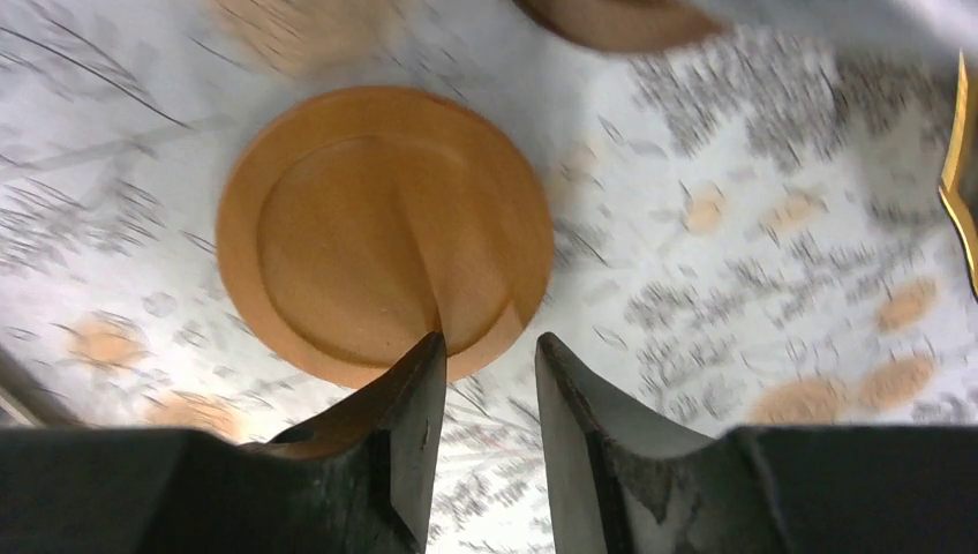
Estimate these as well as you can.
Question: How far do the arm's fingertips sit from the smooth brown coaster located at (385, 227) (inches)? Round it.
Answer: 2 in

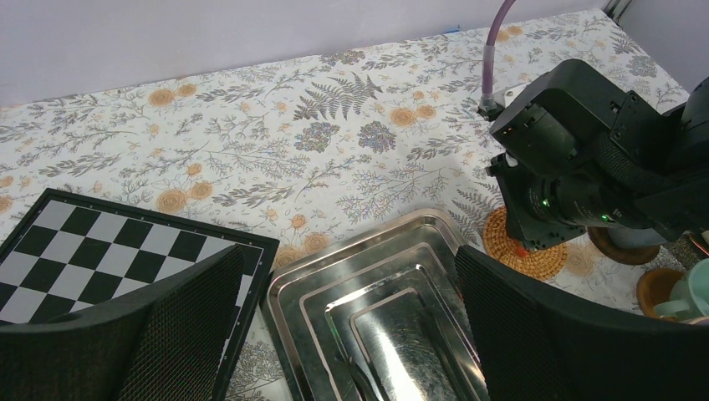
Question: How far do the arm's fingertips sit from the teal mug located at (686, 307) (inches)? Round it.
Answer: 16 in

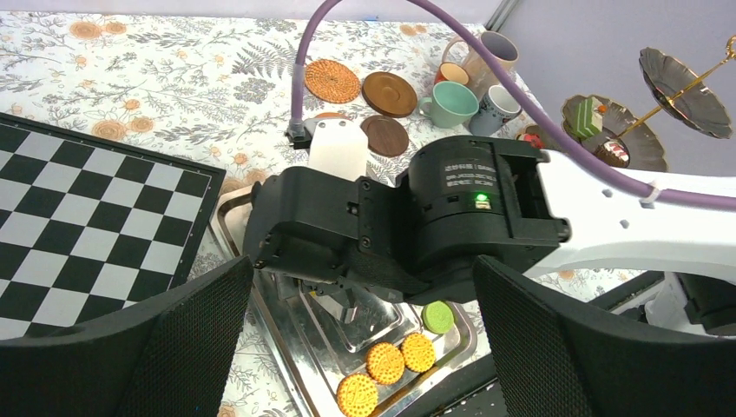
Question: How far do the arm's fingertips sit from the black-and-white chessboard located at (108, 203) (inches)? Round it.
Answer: 17 in

